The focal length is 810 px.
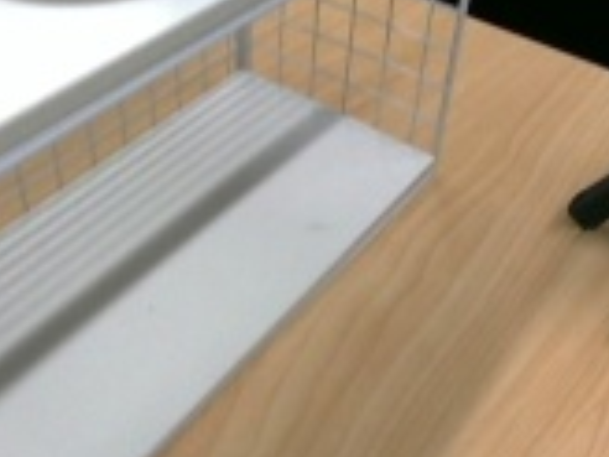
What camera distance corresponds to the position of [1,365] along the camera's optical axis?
372mm

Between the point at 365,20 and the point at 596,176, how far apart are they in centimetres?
22.1

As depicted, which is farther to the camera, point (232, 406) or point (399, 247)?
point (399, 247)

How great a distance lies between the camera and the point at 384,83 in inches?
22.21

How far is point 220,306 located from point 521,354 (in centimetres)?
15.2

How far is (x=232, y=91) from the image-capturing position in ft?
1.74

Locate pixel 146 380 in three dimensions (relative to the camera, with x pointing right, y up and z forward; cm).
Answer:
(-7.1, -6.8, 37.0)

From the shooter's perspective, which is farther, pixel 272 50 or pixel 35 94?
pixel 272 50

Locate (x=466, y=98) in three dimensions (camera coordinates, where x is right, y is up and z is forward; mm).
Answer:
(114, 93, 568)

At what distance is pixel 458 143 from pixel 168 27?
33.0 cm

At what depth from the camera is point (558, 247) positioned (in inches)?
18.42

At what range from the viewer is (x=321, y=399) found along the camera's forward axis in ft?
1.26

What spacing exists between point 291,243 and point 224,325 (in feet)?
0.21

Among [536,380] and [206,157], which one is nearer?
[536,380]

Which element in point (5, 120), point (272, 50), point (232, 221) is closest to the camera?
point (5, 120)

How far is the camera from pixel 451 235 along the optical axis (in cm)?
46.9

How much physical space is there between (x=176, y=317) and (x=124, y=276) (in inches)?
1.53

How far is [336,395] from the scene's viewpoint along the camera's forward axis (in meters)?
0.39

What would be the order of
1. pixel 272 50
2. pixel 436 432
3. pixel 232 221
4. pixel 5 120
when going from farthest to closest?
pixel 272 50, pixel 232 221, pixel 436 432, pixel 5 120

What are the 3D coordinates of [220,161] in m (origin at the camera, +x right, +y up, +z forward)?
(-0.050, 0.040, 0.480)

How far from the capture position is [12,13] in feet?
0.78

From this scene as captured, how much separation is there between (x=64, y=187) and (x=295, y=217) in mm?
132

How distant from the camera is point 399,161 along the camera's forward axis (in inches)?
19.23
